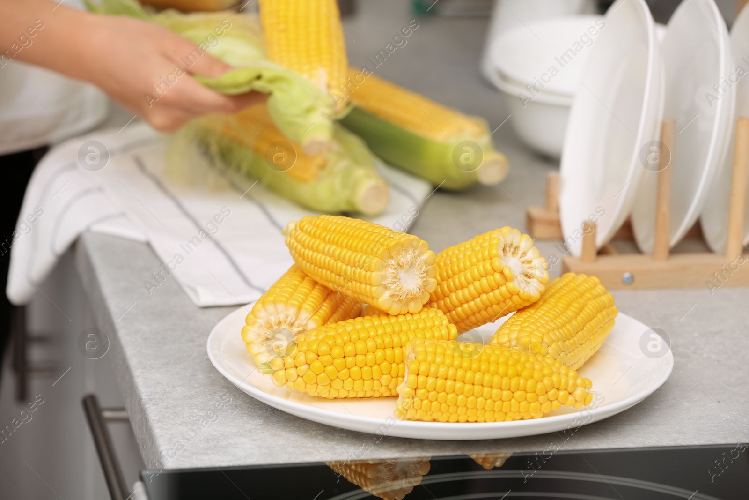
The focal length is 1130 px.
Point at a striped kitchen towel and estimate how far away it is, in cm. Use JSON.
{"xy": [165, 219], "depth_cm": 95.8}
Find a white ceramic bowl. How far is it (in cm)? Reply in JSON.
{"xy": [545, 74], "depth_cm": 106.8}
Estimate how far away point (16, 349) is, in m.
1.19
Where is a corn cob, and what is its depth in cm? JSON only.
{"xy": [284, 161], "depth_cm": 98.7}
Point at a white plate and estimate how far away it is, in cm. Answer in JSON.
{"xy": [372, 416], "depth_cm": 65.6}
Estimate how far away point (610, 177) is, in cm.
88.1
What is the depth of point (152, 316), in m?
0.81
